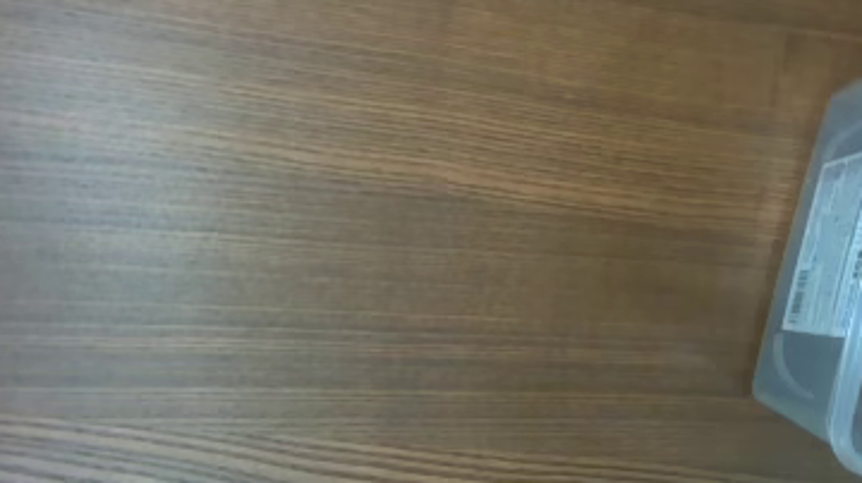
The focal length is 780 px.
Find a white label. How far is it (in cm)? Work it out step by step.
Pixel: (851, 180)
Endpoints: (813, 333), (859, 154)
Span in the image = √((859 − 813)² + (333 − 154)²) = 185 px
Physical span ≈ 7.8 cm
Distance = focal length × physical span ÷ span in the image = 780 × 7.8 ÷ 185 = 32.9 cm
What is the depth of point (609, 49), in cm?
36.7
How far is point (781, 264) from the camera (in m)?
0.390
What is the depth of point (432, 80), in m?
0.356
